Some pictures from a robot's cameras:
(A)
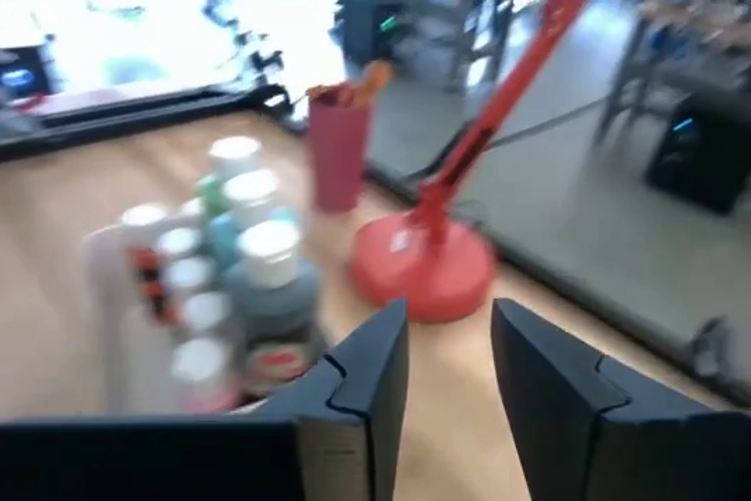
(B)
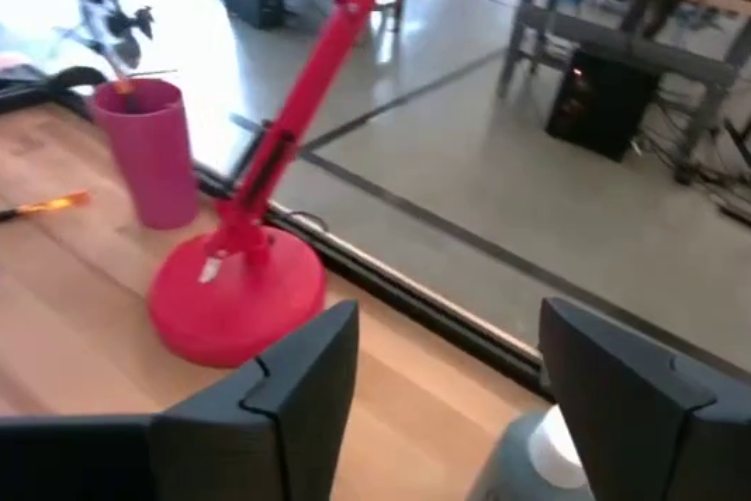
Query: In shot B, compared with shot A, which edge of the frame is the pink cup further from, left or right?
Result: right
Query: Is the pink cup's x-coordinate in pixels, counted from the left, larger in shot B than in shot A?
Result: no
